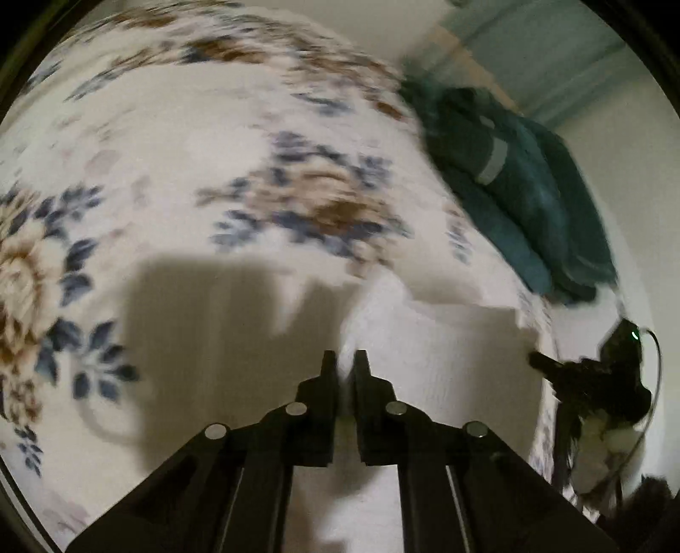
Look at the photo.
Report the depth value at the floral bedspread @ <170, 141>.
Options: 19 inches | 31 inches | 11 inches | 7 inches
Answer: 7 inches
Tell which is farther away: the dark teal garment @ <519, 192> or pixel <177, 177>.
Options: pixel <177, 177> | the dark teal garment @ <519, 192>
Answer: the dark teal garment @ <519, 192>
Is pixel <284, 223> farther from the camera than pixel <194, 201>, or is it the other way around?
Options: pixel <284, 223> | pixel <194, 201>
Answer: pixel <284, 223>
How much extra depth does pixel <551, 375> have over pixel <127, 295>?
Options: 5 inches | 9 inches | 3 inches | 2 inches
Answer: 3 inches
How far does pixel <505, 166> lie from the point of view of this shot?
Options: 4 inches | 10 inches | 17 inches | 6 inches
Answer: 17 inches
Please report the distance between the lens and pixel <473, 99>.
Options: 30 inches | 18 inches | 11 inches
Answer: 18 inches
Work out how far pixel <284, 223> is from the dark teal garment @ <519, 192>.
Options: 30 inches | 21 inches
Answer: 21 inches
